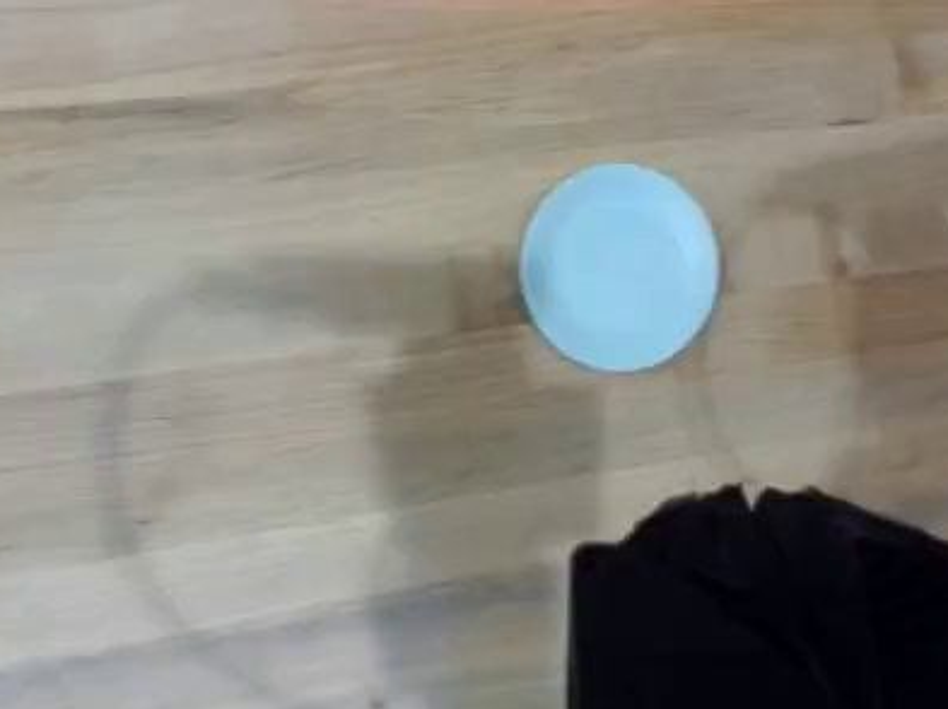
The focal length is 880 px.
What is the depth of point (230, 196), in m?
0.46
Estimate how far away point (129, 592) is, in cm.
46.3
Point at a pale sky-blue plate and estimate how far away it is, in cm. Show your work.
Location: (618, 254)
Edge pixels: (618, 165), (618, 370)
Apparent span = 370 - 165 = 205 px
Physical span ≈ 11.4 cm
Distance from the camera = focal length * physical span / apparent span = 880 * 11.4 / 205 = 48.9 cm
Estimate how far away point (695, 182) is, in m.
0.51
